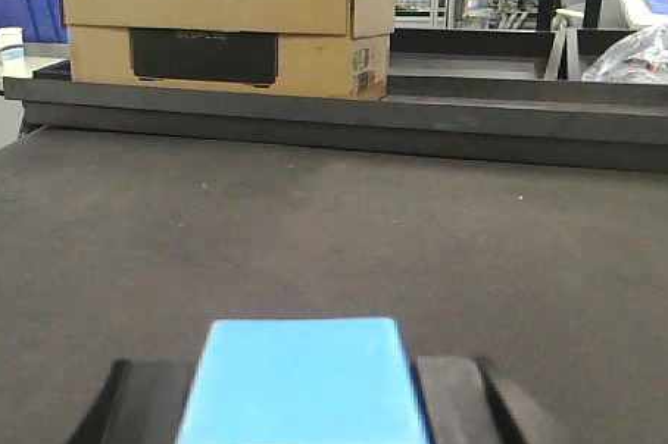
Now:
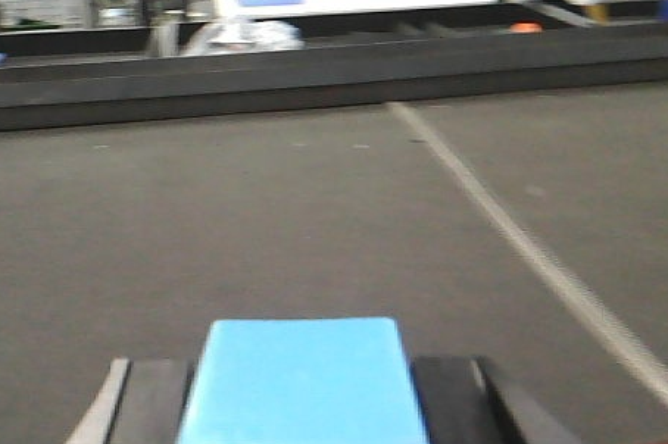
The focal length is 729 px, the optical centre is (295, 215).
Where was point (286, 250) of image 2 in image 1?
[349, 290]
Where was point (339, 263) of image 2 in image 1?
[410, 310]
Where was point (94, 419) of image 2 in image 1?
on the gripper
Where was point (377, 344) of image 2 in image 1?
on the gripper
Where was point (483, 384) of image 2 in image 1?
on the gripper
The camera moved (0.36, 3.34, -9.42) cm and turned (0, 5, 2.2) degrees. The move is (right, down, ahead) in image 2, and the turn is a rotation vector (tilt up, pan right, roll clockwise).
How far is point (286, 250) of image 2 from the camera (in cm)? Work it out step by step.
Match in image 1: (349, 290)
Lens distortion: small
With the camera's turn undone = (349, 290) rotated by (0, -5, -2.2) degrees = (288, 289)
Parallax in y = 289 - 250 = 39 px
Pixels from centre = 289 - 215 = 74 px
Depth = (focal length * move down - pixels from centre * move ahead) / parallax = (729 * 3.34 - 74 * (-9.42)) / 39 = (2434.86 - (-697.08)) / 39 = 3131.94 / 39 = 80.3 cm
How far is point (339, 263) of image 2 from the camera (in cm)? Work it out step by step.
Match in image 1: (410, 310)
Lens distortion: small
With the camera's turn undone = (410, 310) rotated by (0, -5, -2.2) degrees = (349, 306)
Parallax in y = 306 - 263 = 43 px
Pixels from centre = 306 - 215 = 91 px
Depth = (focal length * move down - pixels from centre * move ahead) / parallax = (729 * 3.34 - 91 * (-9.42)) / 43 = (2434.86 - (-857.22)) / 43 = 3292.08 / 43 = 76.6 cm
